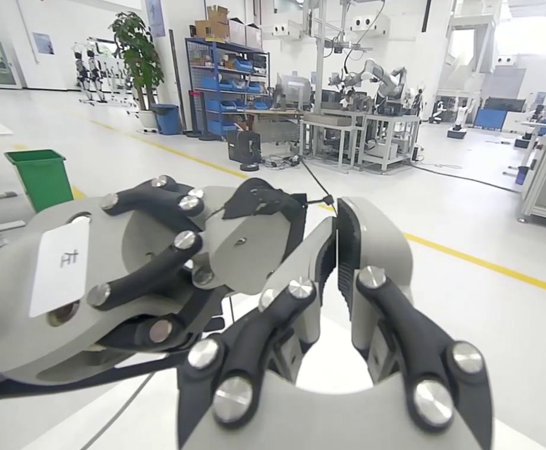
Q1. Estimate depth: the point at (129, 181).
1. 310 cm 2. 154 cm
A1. 1

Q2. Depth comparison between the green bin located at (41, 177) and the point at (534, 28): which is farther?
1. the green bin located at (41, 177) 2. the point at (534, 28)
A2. 2

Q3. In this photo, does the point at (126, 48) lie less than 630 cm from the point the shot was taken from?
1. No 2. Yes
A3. 2

